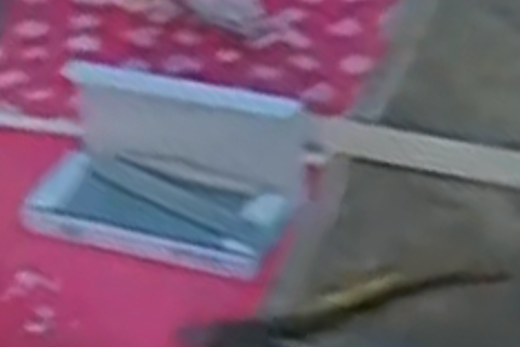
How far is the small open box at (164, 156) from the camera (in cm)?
75.8
